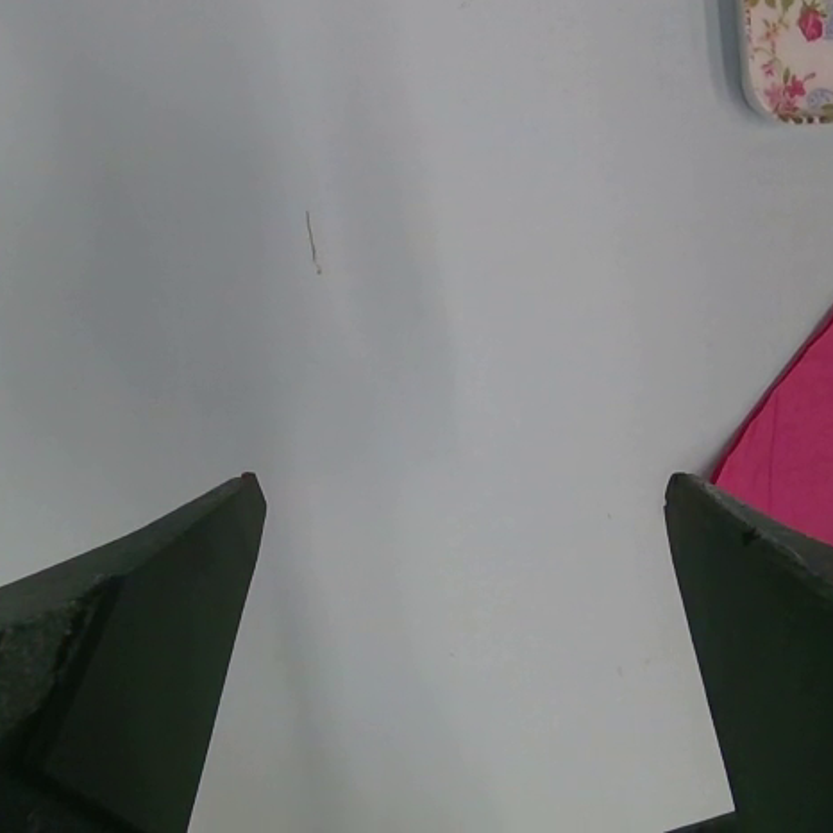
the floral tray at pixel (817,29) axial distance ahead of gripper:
0.251 m.
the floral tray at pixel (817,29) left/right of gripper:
Right.
